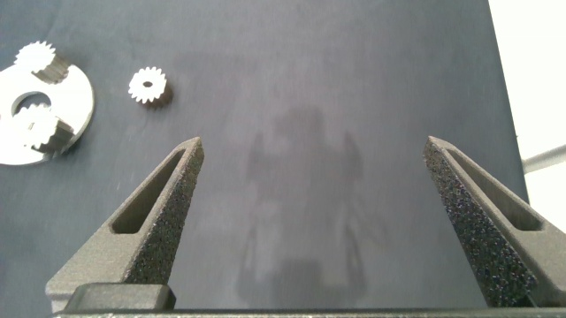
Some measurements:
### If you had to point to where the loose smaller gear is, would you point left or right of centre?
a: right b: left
b: left

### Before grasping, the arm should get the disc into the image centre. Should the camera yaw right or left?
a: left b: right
a: left

